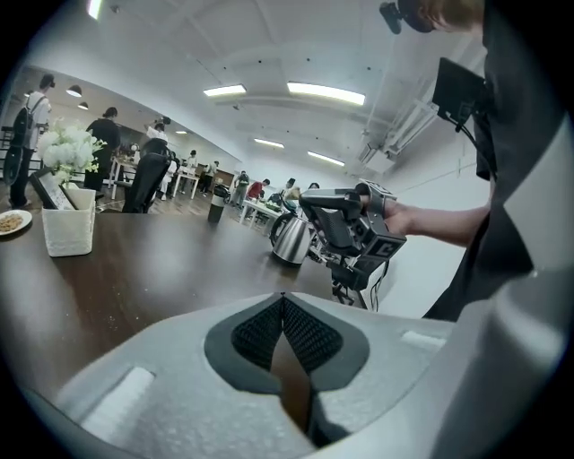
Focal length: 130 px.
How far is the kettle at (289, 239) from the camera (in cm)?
55.8
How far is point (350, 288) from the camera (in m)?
1.548
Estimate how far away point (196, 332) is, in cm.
5.0
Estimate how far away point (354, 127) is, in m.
2.615
